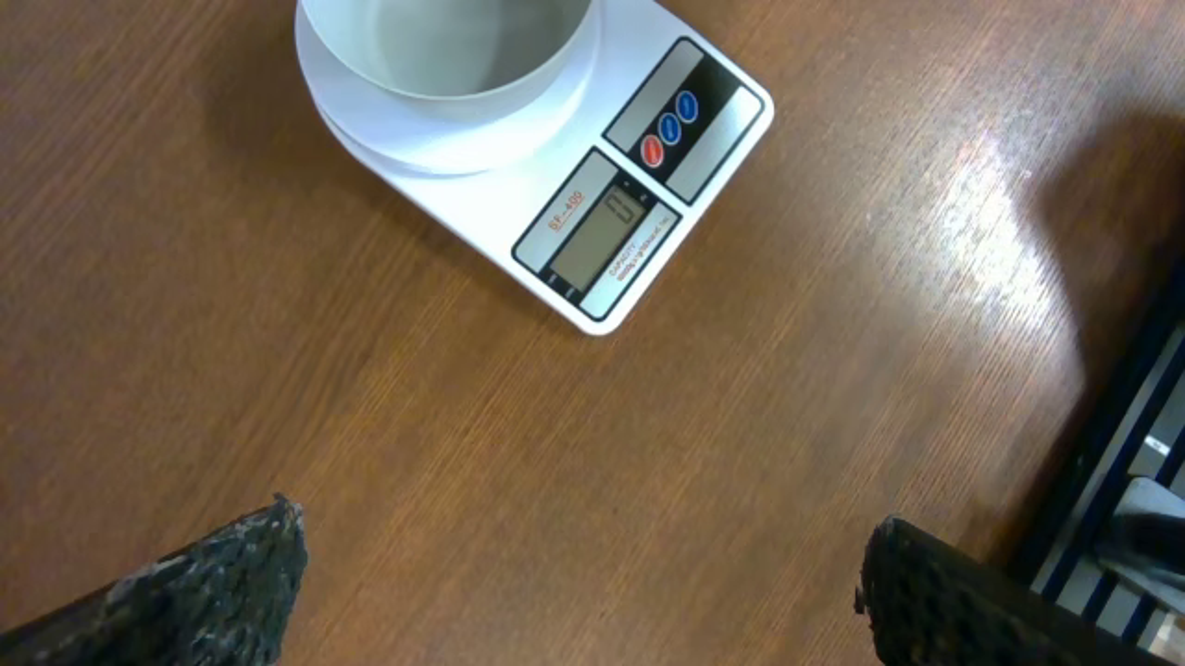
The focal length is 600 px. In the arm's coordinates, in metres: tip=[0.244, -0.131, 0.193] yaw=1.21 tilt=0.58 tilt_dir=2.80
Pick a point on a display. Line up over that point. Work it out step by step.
Display: pixel (619, 211)
Spot straight below the gripper: (595, 454)
Error right in the image ≈ 0.011 m
Error up in the image ≈ 0.118 m
Image right, in the arm's axes = (cos(yaw), sin(yaw)) = (cos(1.21), sin(1.21)) = (0.353, 0.936)
Image up, in the arm's axes = (-sin(yaw), cos(yaw)) = (-0.936, 0.353)
Move = error right × image right + error up × image up = 0.011 × (0.353, 0.936) + 0.118 × (-0.936, 0.353) = (-0.107, 0.052) m
Target = tip + move = (0.244, -0.131) + (-0.107, 0.052) = (0.137, -0.079) m
Length of the move = √((-0.107)² + 0.052²) = 0.119 m
Already lined up (within 0.02 m)? 0.119 ≥ 0.02, so no
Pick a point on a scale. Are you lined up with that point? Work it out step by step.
Scale: pixel (574, 184)
Spot straight below the gripper: (595, 454)
Error right in the image ≈ -0.010 m
Error up in the image ≈ 0.130 m
Image right, in the arm's axes = (cos(yaw), sin(yaw)) = (cos(1.21), sin(1.21)) = (0.353, 0.936)
Image up, in the arm's axes = (-sin(yaw), cos(yaw)) = (-0.936, 0.353)
Move = error right × image right + error up × image up = -0.010 × (0.353, 0.936) + 0.130 × (-0.936, 0.353) = (-0.125, 0.037) m
Target = tip + move = (0.244, -0.131) + (-0.125, 0.037) = (0.119, -0.094) m
Length of the move = √((-0.125)² + 0.037²) = 0.130 m
Lined up (within 0.02 m)? 0.130 ≥ 0.02, so no
